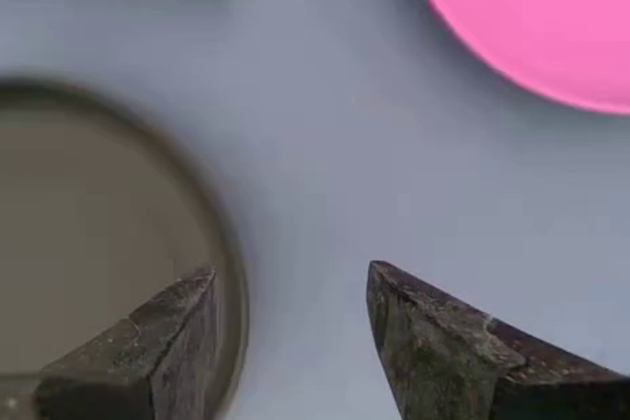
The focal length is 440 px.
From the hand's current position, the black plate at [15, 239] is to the left.
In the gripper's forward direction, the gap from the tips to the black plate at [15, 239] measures 8.7 cm.
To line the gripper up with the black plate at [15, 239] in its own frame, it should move 12.5 cm to the left and 2.9 cm down.
